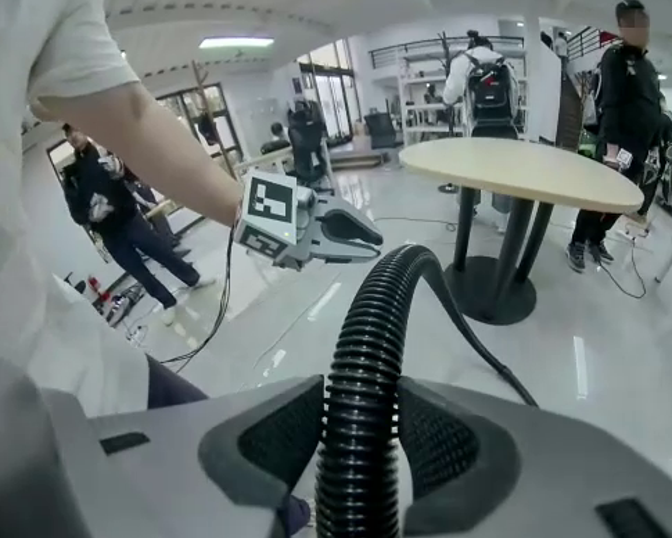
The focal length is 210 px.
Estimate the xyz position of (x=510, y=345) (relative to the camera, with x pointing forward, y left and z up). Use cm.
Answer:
(75.8, -81.5, -36.3)

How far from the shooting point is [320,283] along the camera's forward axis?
57.55 inches

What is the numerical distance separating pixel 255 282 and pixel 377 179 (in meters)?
2.504

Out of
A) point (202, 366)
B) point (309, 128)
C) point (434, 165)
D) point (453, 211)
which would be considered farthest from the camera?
point (309, 128)

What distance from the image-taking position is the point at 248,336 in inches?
48.65

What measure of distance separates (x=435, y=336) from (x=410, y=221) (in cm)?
124.1

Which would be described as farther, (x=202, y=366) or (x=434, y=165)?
(x=202, y=366)

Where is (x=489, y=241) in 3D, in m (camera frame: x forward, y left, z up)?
(1.365, -1.177, 0.219)

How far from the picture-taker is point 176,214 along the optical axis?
148.51 inches

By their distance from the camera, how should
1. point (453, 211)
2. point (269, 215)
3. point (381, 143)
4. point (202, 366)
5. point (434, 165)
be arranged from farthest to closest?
point (381, 143)
point (453, 211)
point (202, 366)
point (434, 165)
point (269, 215)

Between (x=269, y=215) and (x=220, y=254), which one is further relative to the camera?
(x=220, y=254)

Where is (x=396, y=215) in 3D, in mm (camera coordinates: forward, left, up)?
(2007, -600, 538)

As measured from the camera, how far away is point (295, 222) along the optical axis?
251mm

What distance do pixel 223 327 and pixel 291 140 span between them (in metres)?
2.097

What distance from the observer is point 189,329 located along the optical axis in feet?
4.973

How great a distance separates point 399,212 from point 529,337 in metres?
1.621

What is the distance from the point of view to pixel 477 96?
0.999 m

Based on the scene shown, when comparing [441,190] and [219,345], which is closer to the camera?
[219,345]

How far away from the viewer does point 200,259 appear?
2.473m

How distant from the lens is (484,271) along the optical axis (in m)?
1.148

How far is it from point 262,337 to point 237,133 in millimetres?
4477

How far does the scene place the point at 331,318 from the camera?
1195mm

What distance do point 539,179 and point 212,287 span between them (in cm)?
230.4
